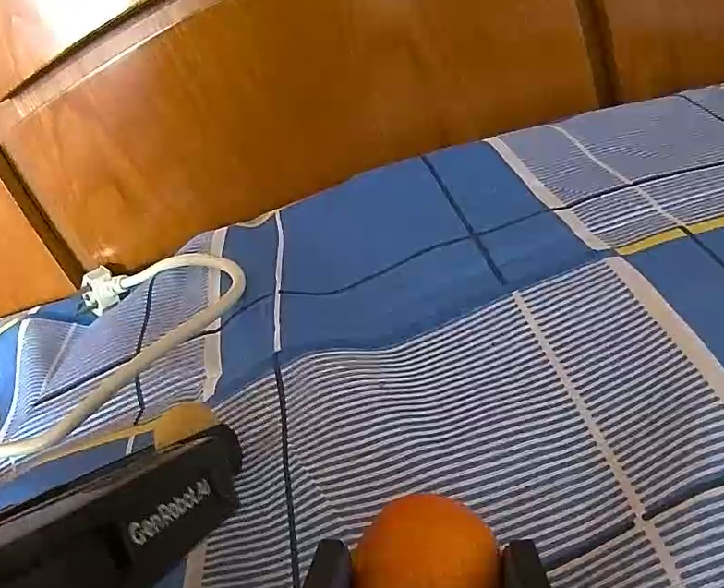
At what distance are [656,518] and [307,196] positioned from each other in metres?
0.301

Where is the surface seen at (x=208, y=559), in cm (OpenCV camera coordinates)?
(-5.1, 8.2, 16.2)

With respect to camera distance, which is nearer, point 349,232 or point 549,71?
point 349,232

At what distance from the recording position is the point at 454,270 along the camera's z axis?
0.769 ft

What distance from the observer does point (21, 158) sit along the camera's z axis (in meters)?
0.334

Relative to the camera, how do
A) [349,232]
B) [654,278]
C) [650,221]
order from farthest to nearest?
1. [349,232]
2. [650,221]
3. [654,278]

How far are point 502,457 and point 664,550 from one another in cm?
5.4

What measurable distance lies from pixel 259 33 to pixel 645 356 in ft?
0.924

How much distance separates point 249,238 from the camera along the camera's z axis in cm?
32.8

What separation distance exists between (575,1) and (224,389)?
0.312m

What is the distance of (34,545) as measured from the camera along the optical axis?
0.069 meters

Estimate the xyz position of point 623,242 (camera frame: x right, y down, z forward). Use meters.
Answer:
(0.104, -0.024, 0.211)

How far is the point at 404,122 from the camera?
354mm

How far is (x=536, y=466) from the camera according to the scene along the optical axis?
0.146 meters

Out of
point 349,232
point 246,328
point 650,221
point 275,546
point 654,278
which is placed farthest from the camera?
point 349,232

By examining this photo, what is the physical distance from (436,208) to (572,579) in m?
0.199

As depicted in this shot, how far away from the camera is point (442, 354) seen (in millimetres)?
196

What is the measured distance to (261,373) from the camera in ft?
0.707

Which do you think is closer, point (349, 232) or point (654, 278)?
point (654, 278)

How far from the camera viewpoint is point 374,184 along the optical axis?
1.061 feet

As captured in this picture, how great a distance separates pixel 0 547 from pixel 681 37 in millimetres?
437

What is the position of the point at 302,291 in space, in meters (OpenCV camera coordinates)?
(-0.027, -0.002, 0.258)

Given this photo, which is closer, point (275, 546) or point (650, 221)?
point (275, 546)
